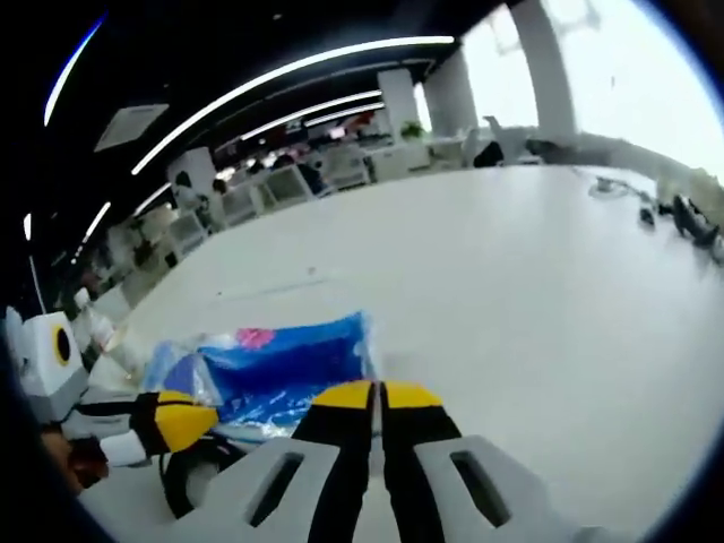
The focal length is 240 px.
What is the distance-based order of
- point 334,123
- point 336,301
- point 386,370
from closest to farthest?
point 386,370, point 336,301, point 334,123

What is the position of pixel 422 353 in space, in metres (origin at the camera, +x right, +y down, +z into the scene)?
(0.043, 0.067, 0.198)

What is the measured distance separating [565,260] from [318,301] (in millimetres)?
334

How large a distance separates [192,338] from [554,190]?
0.837 metres

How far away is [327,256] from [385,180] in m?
2.659

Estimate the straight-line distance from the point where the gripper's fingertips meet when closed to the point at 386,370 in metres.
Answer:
0.069

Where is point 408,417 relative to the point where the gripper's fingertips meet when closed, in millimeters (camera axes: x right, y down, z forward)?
(2, -2, -49)

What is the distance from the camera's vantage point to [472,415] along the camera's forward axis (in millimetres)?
138

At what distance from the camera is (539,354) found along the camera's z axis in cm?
15.9

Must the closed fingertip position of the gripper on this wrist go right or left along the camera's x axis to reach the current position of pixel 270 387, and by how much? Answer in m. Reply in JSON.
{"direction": "left", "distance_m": 0.080}

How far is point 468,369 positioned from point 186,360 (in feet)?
1.070

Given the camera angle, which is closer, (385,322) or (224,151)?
(385,322)

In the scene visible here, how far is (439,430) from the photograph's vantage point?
0.226ft

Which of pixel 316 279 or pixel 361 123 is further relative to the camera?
pixel 361 123

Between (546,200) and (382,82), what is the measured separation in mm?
5591

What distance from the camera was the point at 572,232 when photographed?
0.294 metres

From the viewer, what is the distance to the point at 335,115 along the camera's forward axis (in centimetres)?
468.6

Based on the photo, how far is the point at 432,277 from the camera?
28.8 cm

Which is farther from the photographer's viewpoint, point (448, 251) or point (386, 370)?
point (448, 251)

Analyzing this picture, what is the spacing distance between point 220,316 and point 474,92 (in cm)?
450.2

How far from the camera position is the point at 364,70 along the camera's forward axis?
3.796 metres

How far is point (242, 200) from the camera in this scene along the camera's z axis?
8.281ft

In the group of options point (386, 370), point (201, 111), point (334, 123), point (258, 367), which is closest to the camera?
point (258, 367)

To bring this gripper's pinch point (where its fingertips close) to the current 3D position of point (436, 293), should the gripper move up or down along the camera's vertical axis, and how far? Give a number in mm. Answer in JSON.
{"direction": "up", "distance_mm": 36}

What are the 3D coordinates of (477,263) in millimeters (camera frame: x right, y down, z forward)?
(135, -17, 290)

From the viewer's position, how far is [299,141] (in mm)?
2758

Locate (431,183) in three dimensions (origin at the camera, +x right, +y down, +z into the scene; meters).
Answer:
(0.178, -0.281, 0.682)
